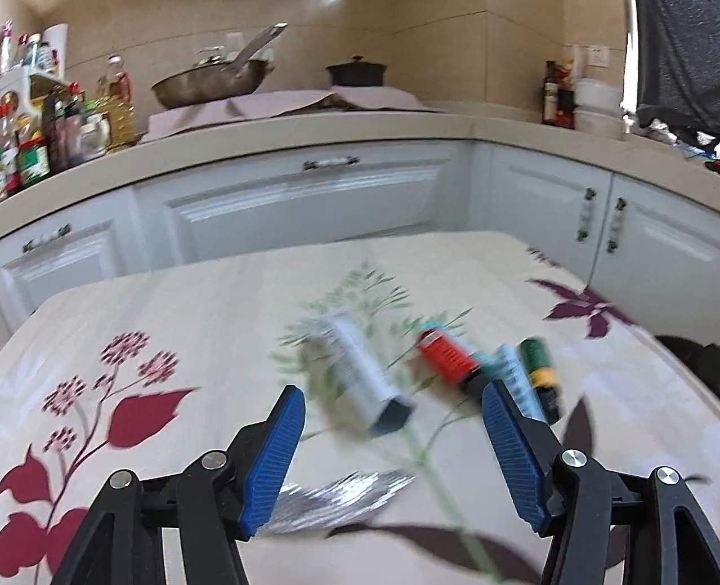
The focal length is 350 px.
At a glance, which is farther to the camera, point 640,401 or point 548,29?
point 548,29

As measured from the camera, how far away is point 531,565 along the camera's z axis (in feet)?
0.368

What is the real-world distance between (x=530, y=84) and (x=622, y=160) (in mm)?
608

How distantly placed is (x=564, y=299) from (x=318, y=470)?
0.296 metres

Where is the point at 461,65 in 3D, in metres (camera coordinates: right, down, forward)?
(0.299, -0.718, 0.878)

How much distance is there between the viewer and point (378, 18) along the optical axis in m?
1.035

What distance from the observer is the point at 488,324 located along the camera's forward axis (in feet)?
0.955

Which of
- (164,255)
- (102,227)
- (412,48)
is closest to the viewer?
(102,227)

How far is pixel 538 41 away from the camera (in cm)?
82.7

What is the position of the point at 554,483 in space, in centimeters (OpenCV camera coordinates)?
(4.6, 4.6, 6.4)

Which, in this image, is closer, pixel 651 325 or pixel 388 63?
pixel 651 325

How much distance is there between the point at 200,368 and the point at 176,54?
3.611ft

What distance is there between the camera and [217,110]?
0.649 m

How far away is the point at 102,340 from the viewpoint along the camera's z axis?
293mm

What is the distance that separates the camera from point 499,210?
2.692 feet

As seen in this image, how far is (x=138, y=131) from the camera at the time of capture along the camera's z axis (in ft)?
2.798

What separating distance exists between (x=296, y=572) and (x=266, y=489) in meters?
0.093

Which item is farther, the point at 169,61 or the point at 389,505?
the point at 169,61

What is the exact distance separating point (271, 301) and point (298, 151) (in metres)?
0.405

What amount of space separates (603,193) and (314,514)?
2.372ft

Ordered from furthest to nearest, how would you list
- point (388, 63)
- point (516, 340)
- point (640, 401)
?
point (388, 63)
point (516, 340)
point (640, 401)

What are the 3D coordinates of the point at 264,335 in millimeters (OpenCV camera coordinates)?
(-84, 37, 293)

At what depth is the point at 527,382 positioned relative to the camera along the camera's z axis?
19.6 centimetres
